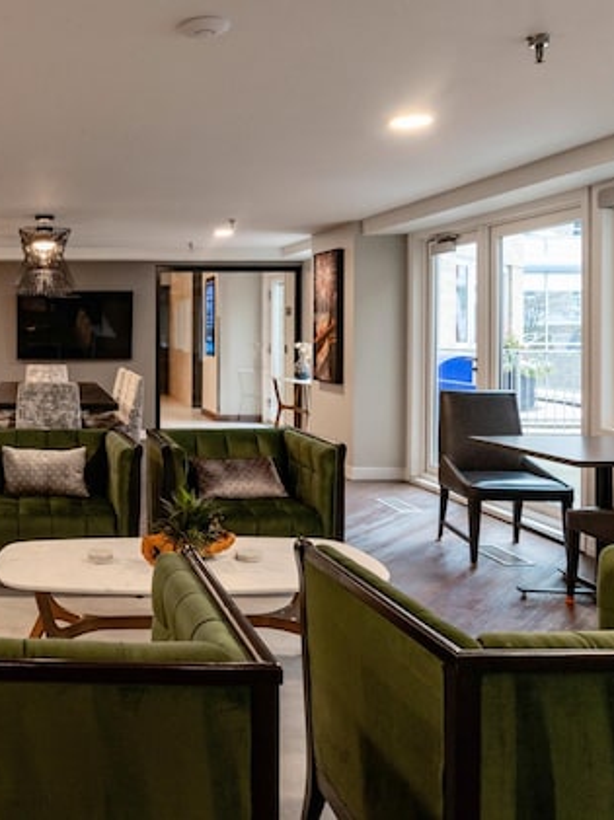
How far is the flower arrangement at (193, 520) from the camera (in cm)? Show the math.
Opposite edges: (141, 537), (234, 537)
True size ~ 33.3 cm
Apparent size = 234 - 141 = 93 px
Focal length ~ 940 px
Distance from the camera = focal length * true size / apparent size = 940 * 33.3 / 93 = 336.6 cm
